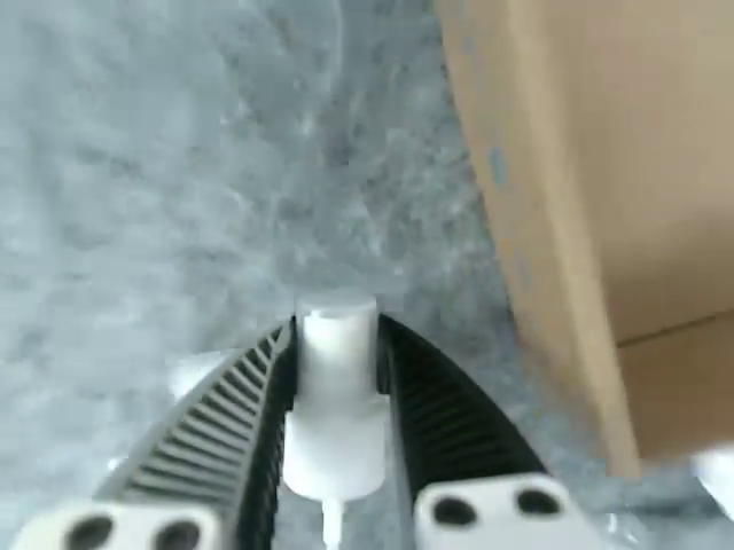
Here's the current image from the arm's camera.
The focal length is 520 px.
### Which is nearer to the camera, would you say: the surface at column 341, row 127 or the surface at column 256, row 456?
The surface at column 256, row 456

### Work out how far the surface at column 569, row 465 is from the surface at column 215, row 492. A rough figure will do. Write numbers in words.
One hundred nine millimetres

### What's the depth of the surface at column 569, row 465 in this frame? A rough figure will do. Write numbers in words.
One hundred forty-nine millimetres

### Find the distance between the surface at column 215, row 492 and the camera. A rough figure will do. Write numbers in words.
Eighty-one millimetres

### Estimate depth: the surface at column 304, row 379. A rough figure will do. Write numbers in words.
One hundred twenty-four millimetres

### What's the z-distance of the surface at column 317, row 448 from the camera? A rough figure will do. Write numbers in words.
One hundred twenty-seven millimetres

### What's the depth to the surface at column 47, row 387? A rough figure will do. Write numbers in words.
One hundred forty-seven millimetres

